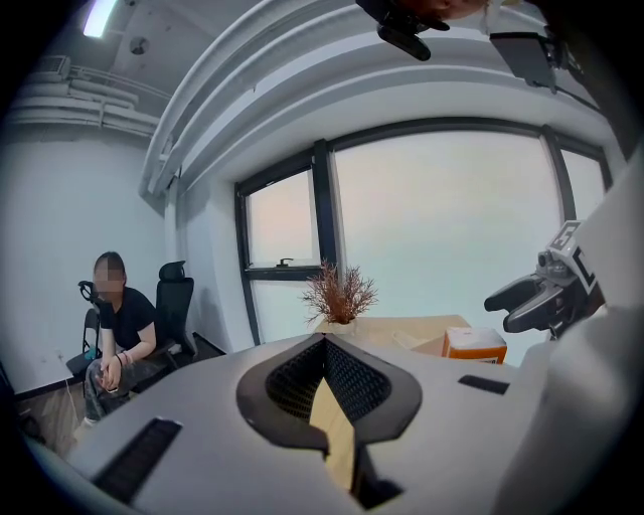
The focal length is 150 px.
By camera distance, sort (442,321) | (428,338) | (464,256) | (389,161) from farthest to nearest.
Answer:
(389,161), (464,256), (442,321), (428,338)

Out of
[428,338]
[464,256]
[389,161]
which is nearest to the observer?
[428,338]

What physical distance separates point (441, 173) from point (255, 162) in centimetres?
127.2

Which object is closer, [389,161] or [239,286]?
[389,161]

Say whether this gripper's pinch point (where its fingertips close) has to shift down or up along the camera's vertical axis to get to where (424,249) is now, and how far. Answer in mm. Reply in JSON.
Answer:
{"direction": "up", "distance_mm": 108}

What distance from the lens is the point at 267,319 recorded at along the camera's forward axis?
54.02 inches

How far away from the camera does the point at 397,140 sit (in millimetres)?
742

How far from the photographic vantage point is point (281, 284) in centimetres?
123.5

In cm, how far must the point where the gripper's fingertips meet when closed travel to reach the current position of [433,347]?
32.9

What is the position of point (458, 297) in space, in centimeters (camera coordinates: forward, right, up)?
(71.3, 80.8, -22.5)

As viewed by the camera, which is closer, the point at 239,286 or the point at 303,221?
the point at 303,221

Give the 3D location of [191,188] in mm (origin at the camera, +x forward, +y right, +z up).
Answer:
(1271, -1427, 777)

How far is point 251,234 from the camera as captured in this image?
4.356ft

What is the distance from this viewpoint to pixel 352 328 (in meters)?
0.471

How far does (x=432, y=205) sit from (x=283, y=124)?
0.969 m

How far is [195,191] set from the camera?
1.219m

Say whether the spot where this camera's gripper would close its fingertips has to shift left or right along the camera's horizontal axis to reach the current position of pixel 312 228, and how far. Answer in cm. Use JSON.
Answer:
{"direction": "left", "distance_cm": 7.7}

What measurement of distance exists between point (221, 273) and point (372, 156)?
4.733 ft

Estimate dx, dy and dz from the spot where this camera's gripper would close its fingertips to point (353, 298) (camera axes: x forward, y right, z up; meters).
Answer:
(0.351, 0.090, -0.068)

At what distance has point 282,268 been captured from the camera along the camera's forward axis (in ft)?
3.861

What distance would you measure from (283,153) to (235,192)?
628 mm

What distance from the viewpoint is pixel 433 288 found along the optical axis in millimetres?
780

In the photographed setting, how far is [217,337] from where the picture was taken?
1.333m

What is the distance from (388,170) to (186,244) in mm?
2096

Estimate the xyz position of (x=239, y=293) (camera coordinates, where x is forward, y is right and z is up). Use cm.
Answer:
(131.4, -77.5, -31.9)

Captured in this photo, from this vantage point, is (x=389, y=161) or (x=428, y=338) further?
(x=389, y=161)

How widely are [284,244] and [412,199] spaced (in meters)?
0.943
